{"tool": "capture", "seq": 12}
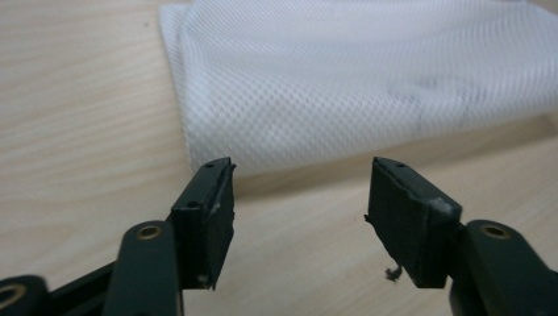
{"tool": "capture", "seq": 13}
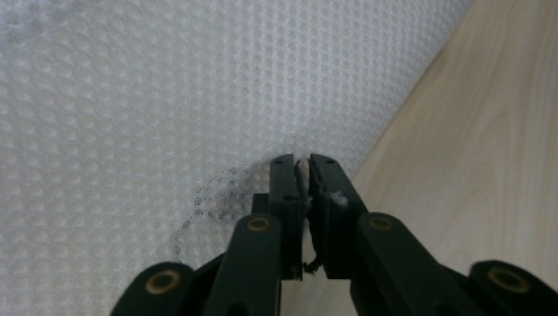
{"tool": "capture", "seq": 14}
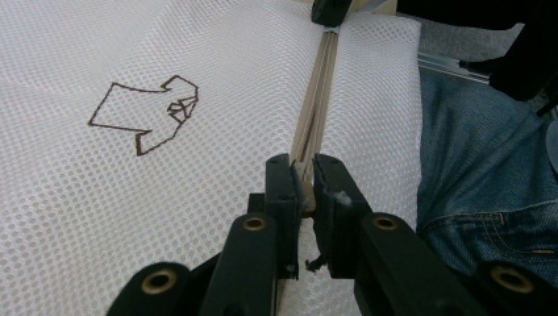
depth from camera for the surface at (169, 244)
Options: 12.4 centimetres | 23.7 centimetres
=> 12.4 centimetres
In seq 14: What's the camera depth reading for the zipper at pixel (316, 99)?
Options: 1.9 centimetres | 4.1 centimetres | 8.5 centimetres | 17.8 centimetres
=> 17.8 centimetres
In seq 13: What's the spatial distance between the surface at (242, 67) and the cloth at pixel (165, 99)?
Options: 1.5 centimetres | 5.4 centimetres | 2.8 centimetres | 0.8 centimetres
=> 2.8 centimetres
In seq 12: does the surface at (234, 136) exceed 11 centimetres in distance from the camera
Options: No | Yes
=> Yes
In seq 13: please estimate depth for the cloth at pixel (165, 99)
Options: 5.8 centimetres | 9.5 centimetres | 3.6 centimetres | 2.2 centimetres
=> 9.5 centimetres
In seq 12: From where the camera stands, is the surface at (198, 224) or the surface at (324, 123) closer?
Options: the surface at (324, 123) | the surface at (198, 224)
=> the surface at (198, 224)
